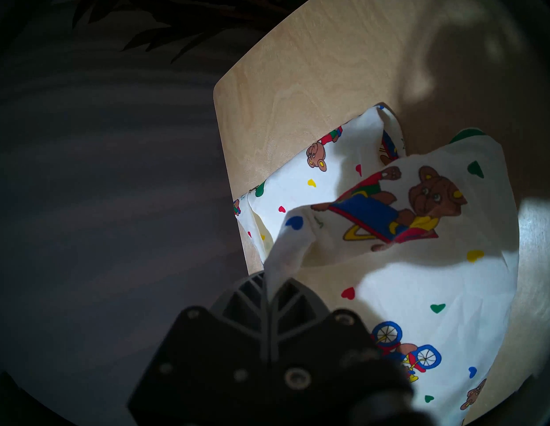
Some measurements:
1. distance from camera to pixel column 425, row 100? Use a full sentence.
The distance between the lens and pixel column 425, row 100 is 0.131m.
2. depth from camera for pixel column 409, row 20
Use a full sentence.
The distance between the lens and pixel column 409, row 20 is 0.118m.
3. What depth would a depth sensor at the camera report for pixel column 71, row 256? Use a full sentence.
Pixel column 71, row 256 is at a depth of 0.540m.
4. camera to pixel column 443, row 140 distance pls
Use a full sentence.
As far as I can tell, pixel column 443, row 140 is 0.130m from the camera.
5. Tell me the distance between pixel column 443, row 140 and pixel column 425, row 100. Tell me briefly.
Straight-line distance, pixel column 443, row 140 to pixel column 425, row 100: 0.030m.
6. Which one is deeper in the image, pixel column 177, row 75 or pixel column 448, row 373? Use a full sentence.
Between pixel column 448, row 373 and pixel column 177, row 75, the more distant from the lens is pixel column 177, row 75.
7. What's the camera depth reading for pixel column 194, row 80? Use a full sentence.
Looking through the camera, pixel column 194, row 80 is about 0.799m away.
